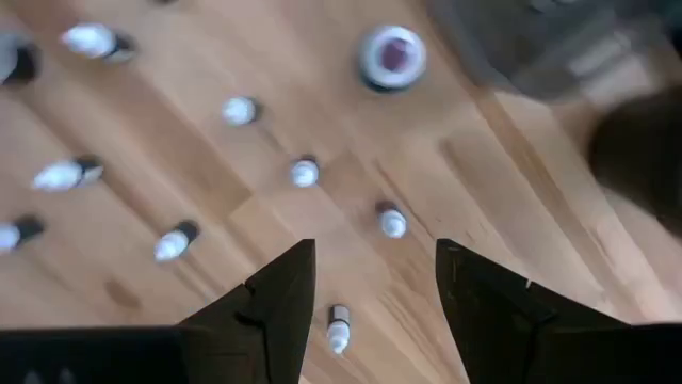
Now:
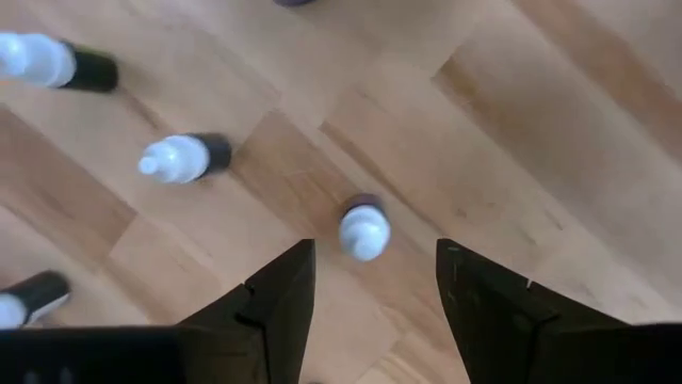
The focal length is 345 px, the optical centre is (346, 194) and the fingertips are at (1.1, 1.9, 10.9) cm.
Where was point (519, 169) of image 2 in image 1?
[471, 200]
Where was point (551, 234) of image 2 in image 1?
[481, 235]
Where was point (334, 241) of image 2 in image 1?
[365, 225]
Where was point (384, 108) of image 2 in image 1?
[407, 157]
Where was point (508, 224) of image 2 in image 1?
[461, 228]
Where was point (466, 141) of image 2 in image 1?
[447, 182]
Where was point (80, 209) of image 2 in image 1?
[218, 187]
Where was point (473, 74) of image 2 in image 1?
[457, 149]
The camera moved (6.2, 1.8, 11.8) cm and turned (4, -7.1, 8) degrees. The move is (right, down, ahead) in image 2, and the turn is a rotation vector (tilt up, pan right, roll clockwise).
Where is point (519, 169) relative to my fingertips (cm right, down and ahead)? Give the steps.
Same point in image 1: (471, 200)
Lens distortion: small
With the camera's turn undone = (471, 200) rotated by (-4, 7.1, -8) degrees = (523, 204)
Parallax in y = 204 - 169 = 35 px
Pixels from centre = 204 - 194 = 10 px
Depth = (focal length × move down - pixels from centre × move ahead) / parallax = (345 × 1.8 - 10 × 11.8) / 35 = (621 - 118) / 35 = 503 / 35 = 14.4 cm
Right of the camera = (x - centre x) × depth / focal length = (519 - 346) × 14.4 / 345 = 7.2 cm
Down from the camera = (y - centre y) × depth / focal length = (169 - 194) × 14.4 / 345 = -1.0 cm
From the fingertips = (right, down, depth) - fingertips = (7.2, -1.0, 14.4) - (1.1, 1.9, 10.9) = (6.1, -2.9, 3.5) cm
Between the fingers? no
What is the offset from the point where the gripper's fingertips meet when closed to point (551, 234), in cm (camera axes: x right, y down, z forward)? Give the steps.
Same point in image 1: (481, 235)
Lens distortion: small
With the camera's turn undone = (481, 235) rotated by (-4, 7.1, -8) degrees = (541, 239)
Parallax in x = 541 - 551 = -10 px
Pixels from centre = 541 - 346 = 195 px
Depth = (focal length × move right - pixels from centre × move ahead) / parallax = (345 × 6.2 - 195 × 11.8) / (-10) = (2139 - 2301) / (-10) = -162 / (-10) = 16.2 cm
Right of the camera = (x - centre x) × depth / focal length = (551 - 346) × 16.2 / 345 = 9.6 cm
Down from the camera = (y - centre y) × depth / focal length = (234 - 194) × 16.2 / 345 = 1.9 cm
From the fingertips = (right, down, depth) - fingertips = (9.6, 1.9, 16.2) - (1.1, 1.9, 10.9) = (8.5, 0.0, 5.3) cm
Between the fingers? no
